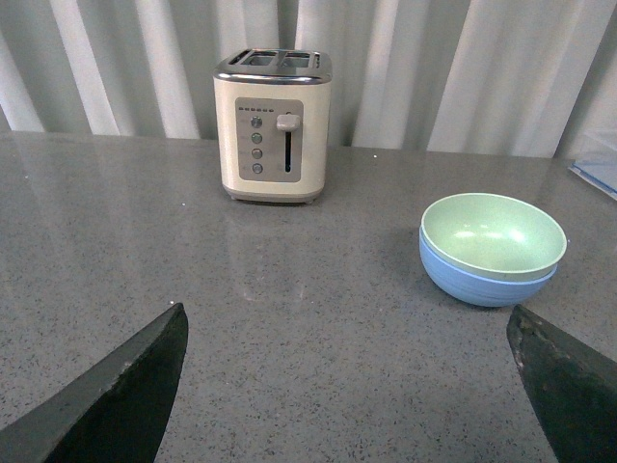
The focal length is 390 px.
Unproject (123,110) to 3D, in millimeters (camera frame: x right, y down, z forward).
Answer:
(-371, -255, 769)

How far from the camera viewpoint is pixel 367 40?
67.6cm

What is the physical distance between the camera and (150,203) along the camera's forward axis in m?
0.554

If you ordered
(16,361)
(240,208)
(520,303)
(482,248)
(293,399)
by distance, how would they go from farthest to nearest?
(240,208) → (482,248) → (520,303) → (16,361) → (293,399)

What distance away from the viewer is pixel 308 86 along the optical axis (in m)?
0.454

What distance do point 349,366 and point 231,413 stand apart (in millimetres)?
100

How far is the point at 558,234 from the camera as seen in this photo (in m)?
0.362

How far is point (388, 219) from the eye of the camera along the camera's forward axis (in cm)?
53.2

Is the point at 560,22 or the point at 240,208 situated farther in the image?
the point at 560,22

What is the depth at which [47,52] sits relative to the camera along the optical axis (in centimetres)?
72.5

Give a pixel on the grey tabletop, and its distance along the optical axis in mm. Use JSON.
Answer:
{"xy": [318, 329], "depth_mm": 352}

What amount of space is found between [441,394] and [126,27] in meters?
0.778

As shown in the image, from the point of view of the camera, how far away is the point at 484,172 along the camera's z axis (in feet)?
2.309

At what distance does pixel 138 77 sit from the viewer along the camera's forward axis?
2.450 ft

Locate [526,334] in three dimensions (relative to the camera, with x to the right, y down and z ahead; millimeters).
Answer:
(53, 24, 93)

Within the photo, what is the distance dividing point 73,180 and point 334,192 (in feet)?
1.373

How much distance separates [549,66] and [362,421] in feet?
2.378

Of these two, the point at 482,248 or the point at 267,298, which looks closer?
the point at 267,298
